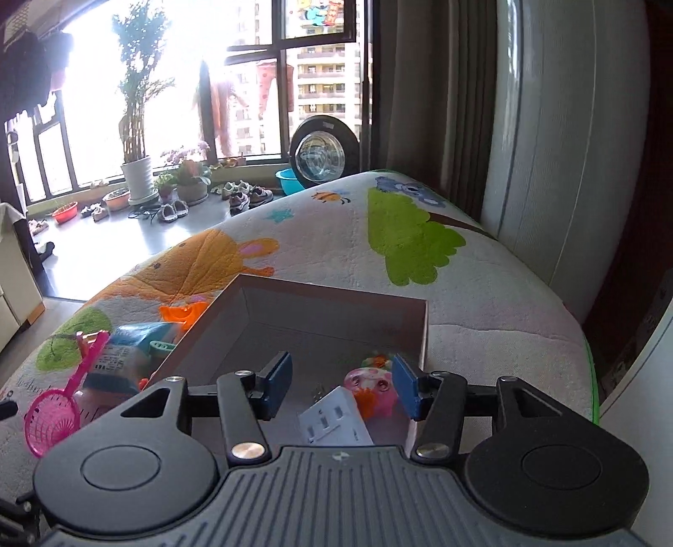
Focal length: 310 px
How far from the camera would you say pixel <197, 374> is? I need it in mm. 258
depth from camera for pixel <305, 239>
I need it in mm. 483
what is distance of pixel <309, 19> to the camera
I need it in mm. 1789
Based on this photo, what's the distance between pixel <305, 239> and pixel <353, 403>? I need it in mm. 306
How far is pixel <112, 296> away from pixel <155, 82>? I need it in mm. 2732
